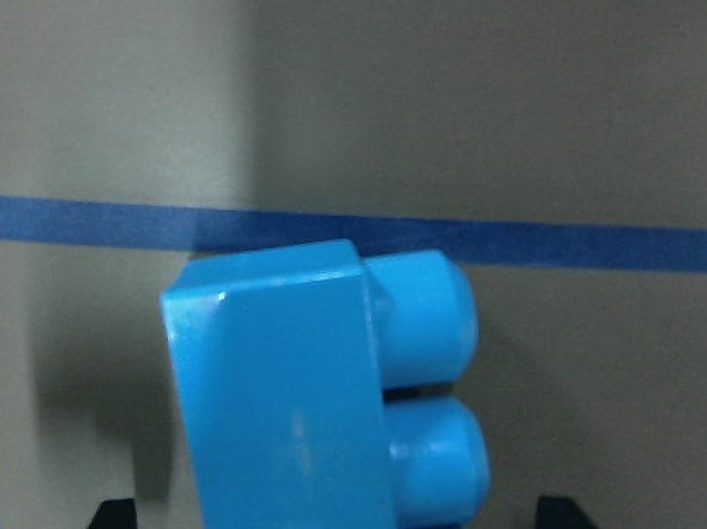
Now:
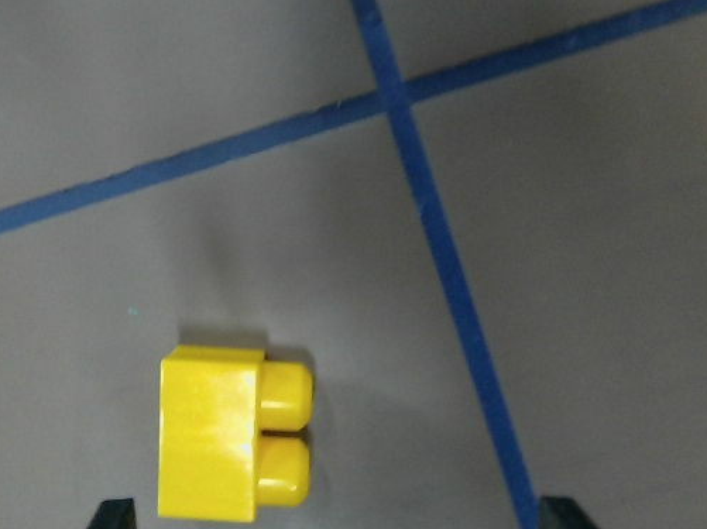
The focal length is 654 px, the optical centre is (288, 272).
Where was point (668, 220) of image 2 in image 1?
out of view
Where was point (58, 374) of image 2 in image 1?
out of view
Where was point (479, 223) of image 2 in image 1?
out of view
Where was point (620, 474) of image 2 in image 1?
out of view
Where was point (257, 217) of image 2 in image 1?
out of view
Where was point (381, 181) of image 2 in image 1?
out of view
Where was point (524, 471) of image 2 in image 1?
out of view
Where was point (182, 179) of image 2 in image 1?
out of view
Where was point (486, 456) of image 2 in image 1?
out of view
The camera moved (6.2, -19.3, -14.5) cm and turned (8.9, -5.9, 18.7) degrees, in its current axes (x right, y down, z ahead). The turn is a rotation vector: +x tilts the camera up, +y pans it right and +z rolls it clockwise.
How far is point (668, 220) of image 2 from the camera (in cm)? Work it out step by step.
Same point in image 1: out of view, so can't triangulate
Depth by eye ~ 25.9 cm
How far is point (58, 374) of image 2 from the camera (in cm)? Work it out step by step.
Same point in image 1: out of view, so can't triangulate
Depth by eye ~ 27.9 cm
